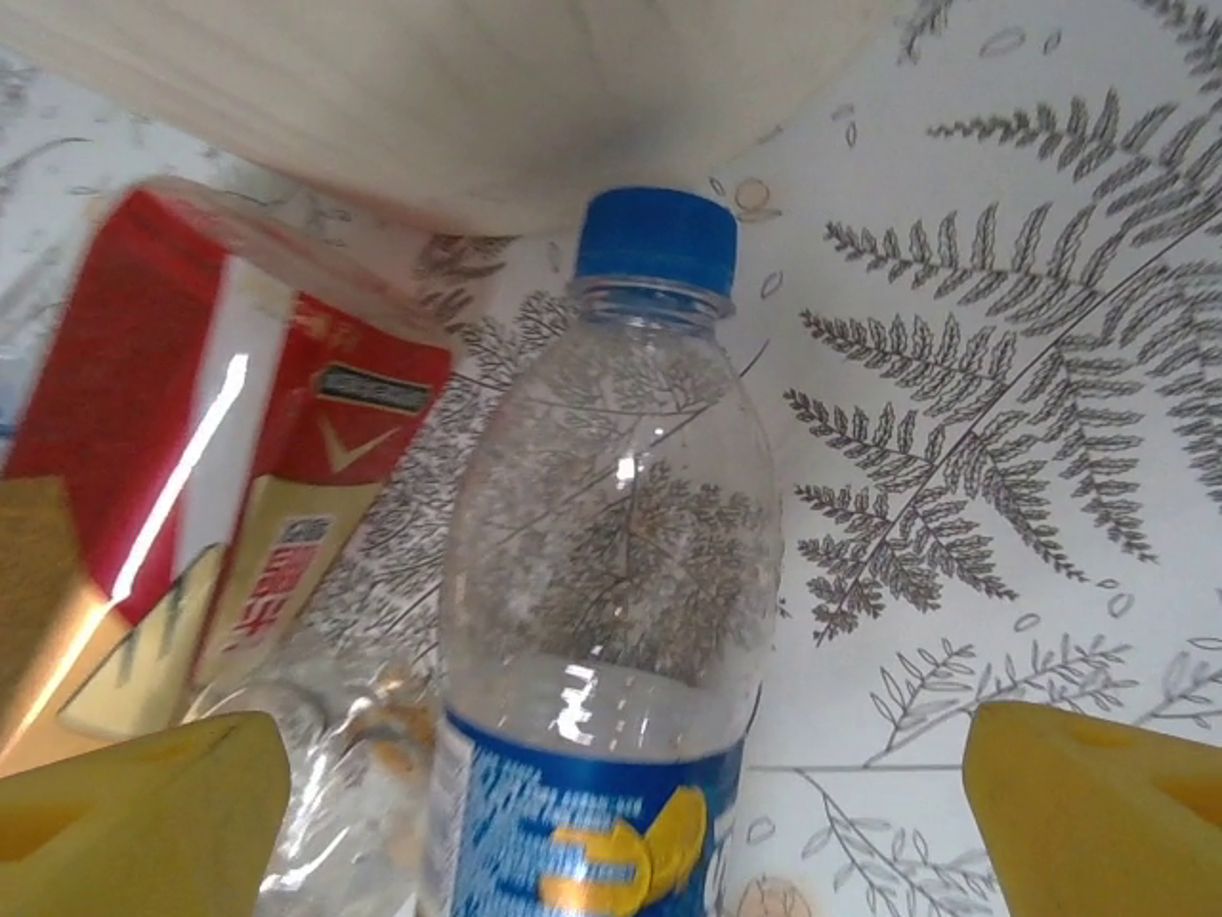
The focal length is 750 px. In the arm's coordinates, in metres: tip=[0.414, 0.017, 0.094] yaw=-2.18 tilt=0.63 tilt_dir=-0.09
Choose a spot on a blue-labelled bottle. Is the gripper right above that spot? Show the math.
Blue-labelled bottle: at (613, 562)
Spot straight below the gripper: (683, 695)
Error right in the image ≈ -0.010 m
Error up in the image ≈ 0.021 m
Image right, in the arm's axes = (cos(yaw), sin(yaw)) = (cos(-2.18), sin(-2.18)) = (-0.572, -0.820)
Image up, in the arm's axes = (-sin(yaw), cos(yaw)) = (0.820, -0.572)
Move = error right * image right + error up * image up = -0.010 * (-0.572, -0.820) + 0.021 * (0.820, -0.572) = (0.023, -0.004) m
Target = tip + move = (0.414, 0.017) + (0.023, -0.004) = (0.437, 0.013) m
Length of the move = sqrt(0.023^2 + (-0.004)^2) = 0.023 m
Lined up (within 0.02 m)? 0.023 >= 0.02, so no
